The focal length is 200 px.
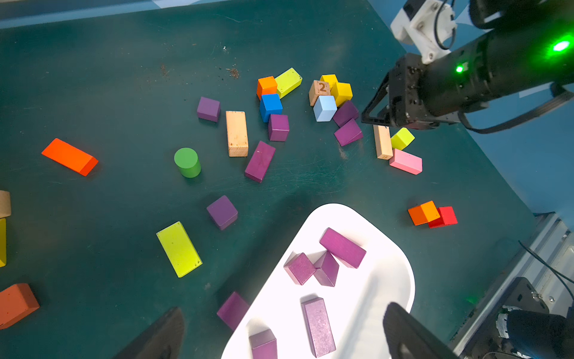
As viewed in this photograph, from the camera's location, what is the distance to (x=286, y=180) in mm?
326

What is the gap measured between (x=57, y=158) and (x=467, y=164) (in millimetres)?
710

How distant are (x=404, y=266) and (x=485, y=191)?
338 mm

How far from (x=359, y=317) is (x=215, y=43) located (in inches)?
19.44

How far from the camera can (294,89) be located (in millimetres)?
384

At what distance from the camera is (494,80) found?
0.538 ft

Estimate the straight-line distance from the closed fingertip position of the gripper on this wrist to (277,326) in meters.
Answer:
0.200

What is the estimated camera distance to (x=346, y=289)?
299 millimetres

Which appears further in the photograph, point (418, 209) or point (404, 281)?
point (418, 209)

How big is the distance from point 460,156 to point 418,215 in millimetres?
211

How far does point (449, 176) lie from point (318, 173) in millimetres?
292

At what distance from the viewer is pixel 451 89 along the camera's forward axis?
19.3 centimetres

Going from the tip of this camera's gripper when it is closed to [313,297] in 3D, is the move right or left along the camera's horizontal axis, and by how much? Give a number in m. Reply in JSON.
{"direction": "right", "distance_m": 0.042}

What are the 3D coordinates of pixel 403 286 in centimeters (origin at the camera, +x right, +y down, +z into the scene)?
(15.6, 11.3, 26.2)

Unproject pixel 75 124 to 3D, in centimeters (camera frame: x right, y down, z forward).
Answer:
(-28.5, -9.0, 27.6)

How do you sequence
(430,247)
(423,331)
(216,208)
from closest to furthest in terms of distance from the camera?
1. (423,331)
2. (216,208)
3. (430,247)

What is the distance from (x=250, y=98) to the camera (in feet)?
1.166

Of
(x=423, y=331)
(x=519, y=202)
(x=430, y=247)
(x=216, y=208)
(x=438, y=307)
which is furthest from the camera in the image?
(x=519, y=202)

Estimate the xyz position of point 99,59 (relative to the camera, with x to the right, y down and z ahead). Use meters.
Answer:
(-0.284, -0.194, 0.311)

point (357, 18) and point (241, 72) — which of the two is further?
point (357, 18)

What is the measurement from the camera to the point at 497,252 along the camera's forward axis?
1.277ft

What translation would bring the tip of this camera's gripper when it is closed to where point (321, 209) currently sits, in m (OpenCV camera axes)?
(0.049, -0.031, 0.159)

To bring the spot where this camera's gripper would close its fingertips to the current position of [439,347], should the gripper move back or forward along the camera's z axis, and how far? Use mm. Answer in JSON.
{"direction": "back", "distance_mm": 28}

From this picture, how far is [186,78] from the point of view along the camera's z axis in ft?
1.104

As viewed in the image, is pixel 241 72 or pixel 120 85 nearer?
pixel 120 85

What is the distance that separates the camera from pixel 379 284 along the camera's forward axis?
0.977 ft

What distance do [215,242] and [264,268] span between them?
75 mm
